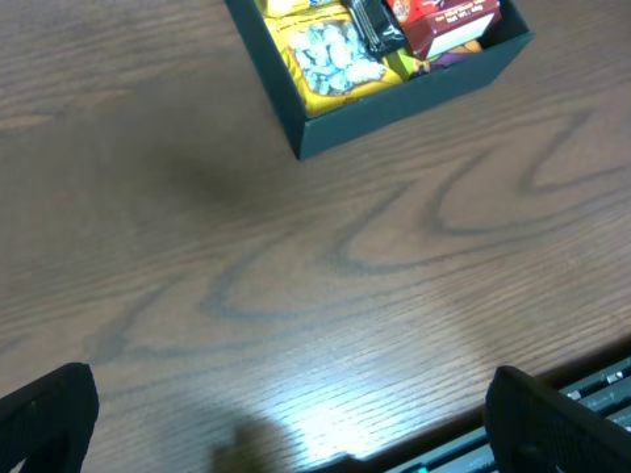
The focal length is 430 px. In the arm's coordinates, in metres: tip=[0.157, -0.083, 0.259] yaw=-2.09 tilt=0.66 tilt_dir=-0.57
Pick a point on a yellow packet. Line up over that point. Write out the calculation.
Yellow packet: pixel (338, 74)
Where the gripper would land: (273, 341)
Offset right in the image ≈ 0.051 m
Offset up in the image ≈ 0.225 m
Image right, in the arm's axes = (cos(yaw), sin(yaw)) = (cos(-2.09), sin(-2.09)) = (-0.496, -0.868)
Image up, in the arm's axes = (-sin(yaw), cos(yaw)) = (0.868, -0.496)
Move = offset right * image right + offset up * image up = 0.051 * (-0.496, -0.868) + 0.225 * (0.868, -0.496) = (0.170, -0.156) m
New position = tip + move = (0.157, -0.083) + (0.170, -0.156) = (0.327, -0.239) m
Length of the move = sqrt(0.170^2 + (-0.156)^2) = 0.231 m
Lined up already (within 0.02 m)? 0.231 >= 0.02, so no
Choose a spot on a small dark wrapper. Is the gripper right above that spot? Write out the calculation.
Small dark wrapper: pixel (376, 25)
Where the gripper would land: (273, 341)
Offset right in the image ≈ 0.083 m
Offset up in the image ≈ 0.263 m
Image right, in the arm's axes = (cos(yaw), sin(yaw)) = (cos(-2.09), sin(-2.09)) = (-0.496, -0.868)
Image up, in the arm's axes = (-sin(yaw), cos(yaw)) = (0.868, -0.496)
Move = offset right * image right + offset up * image up = 0.083 * (-0.496, -0.868) + 0.263 * (0.868, -0.496) = (0.187, -0.202) m
New position = tip + move = (0.157, -0.083) + (0.187, -0.202) = (0.344, -0.285) m
Length of the move = sqrt(0.187^2 + (-0.202)^2) = 0.275 m
Lined up (within 0.02 m)? 0.275 >= 0.02, so no
